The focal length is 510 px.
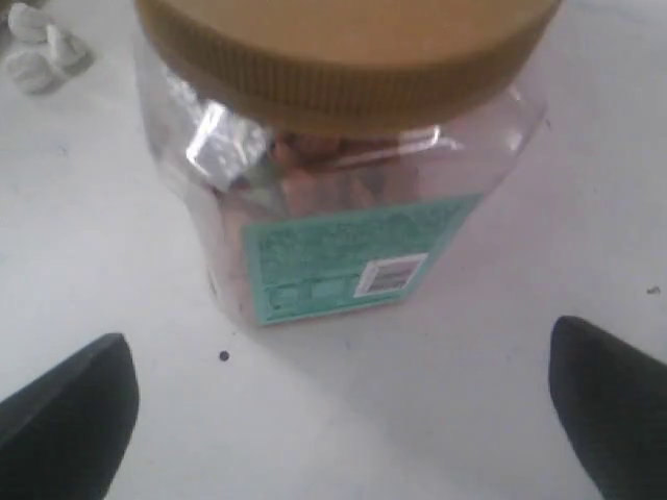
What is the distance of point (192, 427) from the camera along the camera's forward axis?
202 millimetres

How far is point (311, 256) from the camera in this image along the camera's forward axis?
14.2 cm

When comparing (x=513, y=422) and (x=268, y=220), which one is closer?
(x=268, y=220)

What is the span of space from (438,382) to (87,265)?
16.1 cm

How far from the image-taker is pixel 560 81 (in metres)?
0.307

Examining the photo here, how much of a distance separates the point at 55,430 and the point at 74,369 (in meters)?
0.013

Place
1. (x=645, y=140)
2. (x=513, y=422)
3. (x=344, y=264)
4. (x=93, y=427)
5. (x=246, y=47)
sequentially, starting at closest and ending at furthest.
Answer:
(x=246, y=47) → (x=93, y=427) → (x=344, y=264) → (x=513, y=422) → (x=645, y=140)

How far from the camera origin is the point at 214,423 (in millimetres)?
204

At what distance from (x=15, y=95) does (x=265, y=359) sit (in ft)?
0.618

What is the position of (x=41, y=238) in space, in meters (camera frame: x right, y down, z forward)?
(-0.130, 0.005, 0.231)

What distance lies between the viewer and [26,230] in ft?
0.761

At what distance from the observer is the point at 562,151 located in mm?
283

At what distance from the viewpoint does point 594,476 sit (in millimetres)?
104

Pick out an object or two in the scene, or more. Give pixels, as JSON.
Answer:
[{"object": "jar", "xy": [344, 198]}]

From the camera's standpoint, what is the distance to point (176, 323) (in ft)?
0.721

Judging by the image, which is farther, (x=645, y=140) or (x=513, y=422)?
(x=645, y=140)

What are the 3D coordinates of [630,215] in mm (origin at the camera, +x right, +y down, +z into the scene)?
(154, -7, 268)

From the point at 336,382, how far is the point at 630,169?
0.199 metres
